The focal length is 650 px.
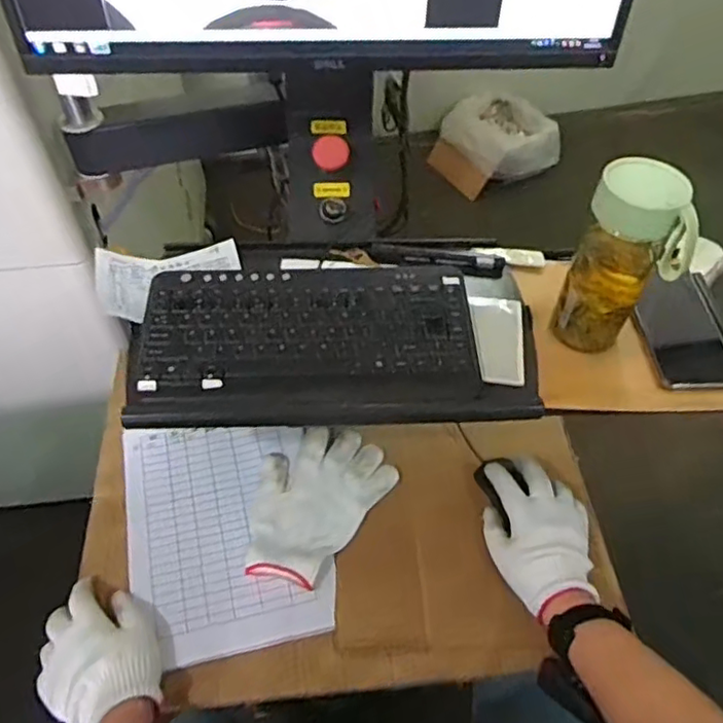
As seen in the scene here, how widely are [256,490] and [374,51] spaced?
471 millimetres

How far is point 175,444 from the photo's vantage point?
2.512ft

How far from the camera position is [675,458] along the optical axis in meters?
1.620

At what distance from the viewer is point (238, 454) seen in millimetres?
760

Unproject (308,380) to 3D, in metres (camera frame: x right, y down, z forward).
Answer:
(-0.049, 0.017, 0.586)

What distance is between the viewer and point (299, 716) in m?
0.619

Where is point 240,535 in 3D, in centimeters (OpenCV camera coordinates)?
(-13.1, 18.8, 69.8)

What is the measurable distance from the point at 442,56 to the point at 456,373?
303mm

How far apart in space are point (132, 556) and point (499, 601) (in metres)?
0.387

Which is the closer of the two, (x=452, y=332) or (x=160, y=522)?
(x=452, y=332)

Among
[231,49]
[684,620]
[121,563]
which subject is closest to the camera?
[231,49]

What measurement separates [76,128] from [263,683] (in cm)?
64.2

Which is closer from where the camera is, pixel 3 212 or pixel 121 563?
pixel 121 563

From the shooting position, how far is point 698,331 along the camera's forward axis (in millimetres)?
1711

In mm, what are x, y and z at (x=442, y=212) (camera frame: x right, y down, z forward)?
(262, -482, 2085)

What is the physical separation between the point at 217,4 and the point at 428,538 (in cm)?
55.8

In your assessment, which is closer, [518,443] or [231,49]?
[231,49]

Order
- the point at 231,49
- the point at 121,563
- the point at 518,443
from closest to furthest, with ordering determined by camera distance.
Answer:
the point at 231,49 < the point at 121,563 < the point at 518,443

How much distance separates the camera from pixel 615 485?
5.664 ft

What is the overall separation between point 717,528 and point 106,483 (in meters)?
1.417

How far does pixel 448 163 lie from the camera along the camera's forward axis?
2.065m

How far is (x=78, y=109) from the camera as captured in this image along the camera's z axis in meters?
0.738

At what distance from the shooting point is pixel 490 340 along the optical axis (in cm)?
62.6
